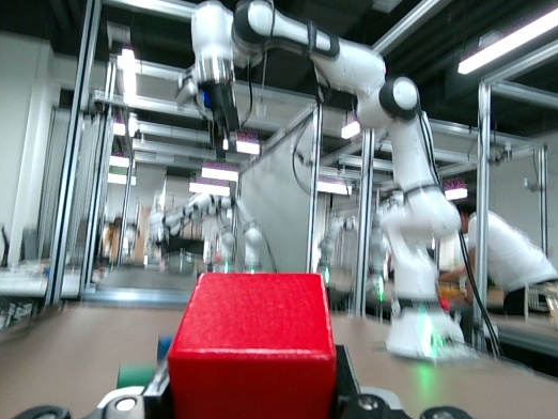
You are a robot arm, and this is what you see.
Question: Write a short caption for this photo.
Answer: Gripper's view in a robotics lab

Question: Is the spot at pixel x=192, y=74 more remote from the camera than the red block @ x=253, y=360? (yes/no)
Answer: yes

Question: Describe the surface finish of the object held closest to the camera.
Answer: It is plain and slightly glossy, with a fine speckled texture on its top face.

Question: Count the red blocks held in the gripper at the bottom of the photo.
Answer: There is one red block in the gripper.

